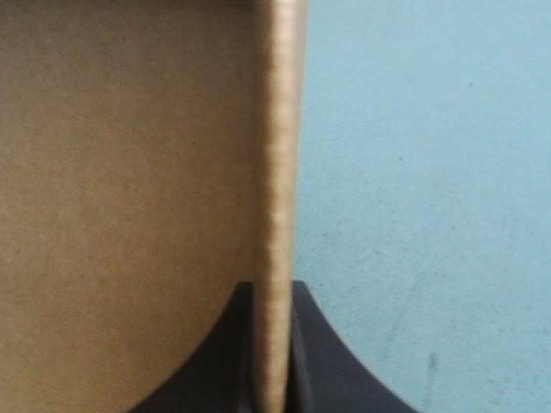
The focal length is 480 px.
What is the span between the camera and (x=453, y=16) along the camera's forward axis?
401 mm

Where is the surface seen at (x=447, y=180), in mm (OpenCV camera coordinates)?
(130, -20, 365)

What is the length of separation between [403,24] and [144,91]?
30.4 centimetres

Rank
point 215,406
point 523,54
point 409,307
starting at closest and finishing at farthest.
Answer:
point 215,406 → point 409,307 → point 523,54

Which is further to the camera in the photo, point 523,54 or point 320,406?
point 523,54

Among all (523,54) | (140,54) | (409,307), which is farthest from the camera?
(523,54)

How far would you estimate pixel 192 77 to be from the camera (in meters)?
0.16

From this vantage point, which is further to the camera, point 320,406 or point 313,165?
point 313,165

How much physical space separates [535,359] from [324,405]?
0.32 metres

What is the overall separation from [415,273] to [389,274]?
0.02 meters

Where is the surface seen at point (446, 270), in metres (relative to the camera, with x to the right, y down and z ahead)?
(0.122, 0.045, 0.348)

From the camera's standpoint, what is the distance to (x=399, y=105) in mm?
380

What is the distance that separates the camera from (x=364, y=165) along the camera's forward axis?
0.37 m

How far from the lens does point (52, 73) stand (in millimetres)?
161

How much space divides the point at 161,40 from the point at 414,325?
0.26 metres

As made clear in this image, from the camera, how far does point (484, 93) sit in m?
0.38

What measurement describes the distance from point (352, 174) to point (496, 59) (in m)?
0.15

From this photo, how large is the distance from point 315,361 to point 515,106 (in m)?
0.36

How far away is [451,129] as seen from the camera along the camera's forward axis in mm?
376

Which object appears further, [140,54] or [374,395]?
[140,54]

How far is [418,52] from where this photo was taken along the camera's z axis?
39.2 centimetres

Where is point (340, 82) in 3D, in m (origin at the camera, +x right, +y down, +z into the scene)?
(0.052, -0.100, 0.385)

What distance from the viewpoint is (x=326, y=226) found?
35.5cm
